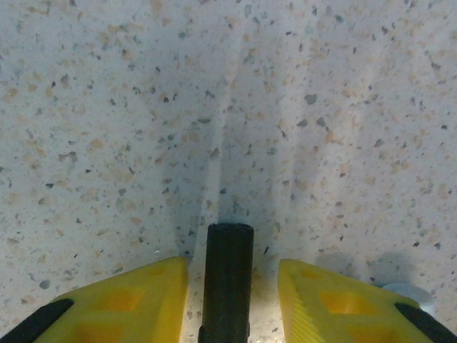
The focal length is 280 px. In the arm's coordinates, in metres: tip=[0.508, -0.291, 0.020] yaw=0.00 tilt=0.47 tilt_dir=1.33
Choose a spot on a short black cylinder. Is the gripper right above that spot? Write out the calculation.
Short black cylinder: at (230, 241)
Where the gripper would land: (232, 273)
Offset right in the image: about -0.002 m
Offset up in the image: about 0.013 m
Image right, in the arm's axes = (cos(yaw), sin(yaw)) = (cos(0.00), sin(0.00)) = (1.000, 0.000)
Image up, in the arm's axes = (-sin(yaw), cos(yaw)) = (0.000, 1.000)
Move = offset right * image right + offset up * image up = -0.002 * (1.000, 0.000) + 0.013 * (0.000, 1.000) = (-0.002, 0.013) m
New position = tip + move = (0.508, -0.291) + (-0.002, 0.013) = (0.506, -0.278) m
Length of the move = sqrt((-0.002)^2 + 0.013^2) = 0.013 m
Lined up (within 0.02 m)? 0.013 < 0.02, so yes
